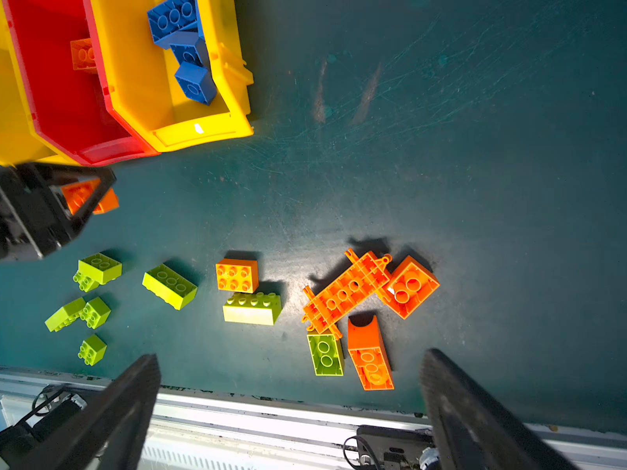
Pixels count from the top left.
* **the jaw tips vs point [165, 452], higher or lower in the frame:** higher
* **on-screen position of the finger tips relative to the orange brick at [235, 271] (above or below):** below
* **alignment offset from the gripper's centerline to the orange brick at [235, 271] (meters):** 0.050 to the left / 0.108 down
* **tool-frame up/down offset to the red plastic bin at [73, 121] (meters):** 0.040 up
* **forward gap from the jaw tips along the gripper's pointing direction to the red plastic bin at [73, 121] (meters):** 0.278
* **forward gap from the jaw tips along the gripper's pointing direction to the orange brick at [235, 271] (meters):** 0.193
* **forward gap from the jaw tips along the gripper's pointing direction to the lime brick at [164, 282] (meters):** 0.217
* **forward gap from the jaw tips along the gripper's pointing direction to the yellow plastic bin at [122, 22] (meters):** 0.253
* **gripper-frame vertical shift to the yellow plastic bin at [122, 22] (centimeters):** 13.1 up
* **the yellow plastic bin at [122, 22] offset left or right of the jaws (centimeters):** 15.1 to the left
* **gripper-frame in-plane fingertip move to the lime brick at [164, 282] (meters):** 0.150 to the left / 0.144 down
